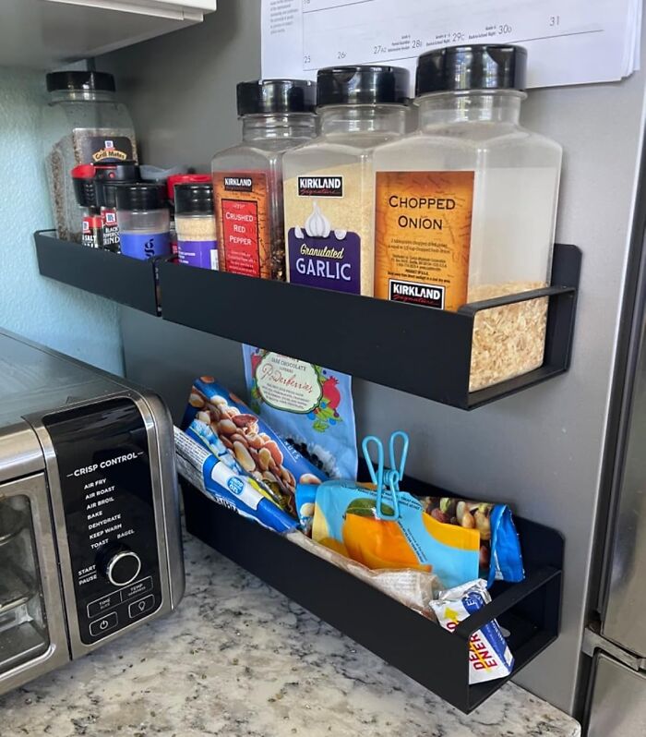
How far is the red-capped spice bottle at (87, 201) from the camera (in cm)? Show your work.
Edge pixels: (82, 164), (93, 248)
Physical size ≈ 11.1 cm
Apparent size = sqrt((93 - 82)^2 + (248 - 164)^2) = 85 px
Focal length ≈ 680 px
Distance from the camera = focal length * physical size / apparent size = 680 * 11.1 / 85 = 88.8 cm
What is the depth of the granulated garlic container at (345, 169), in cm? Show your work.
Edge pixels: (359, 65), (315, 288)
Physical size ≈ 19.4 cm
Apparent size = sqrt((359 - 315)^2 + (288 - 65)^2) = 227 px
Distance from the camera = focal length * physical size / apparent size = 680 * 19.4 / 227 = 58.1 cm
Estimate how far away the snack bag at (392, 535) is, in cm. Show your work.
Edge pixels: (313, 510), (479, 555)
Physical size ≈ 17.4 cm
Apparent size = sqrt((479 - 313)^2 + (555 - 510)^2) = 172 px
Distance from the camera = focal length * physical size / apparent size = 680 * 17.4 / 172 = 68.8 cm
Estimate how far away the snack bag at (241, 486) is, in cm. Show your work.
Edge pixels: (174, 436), (295, 531)
Physical size ≈ 17.8 cm
Apparent size = sqrt((295 - 174)^2 + (531 - 436)^2) = 154 px
Distance from the camera = focal length * physical size / apparent size = 680 * 17.8 / 154 = 78.6 cm
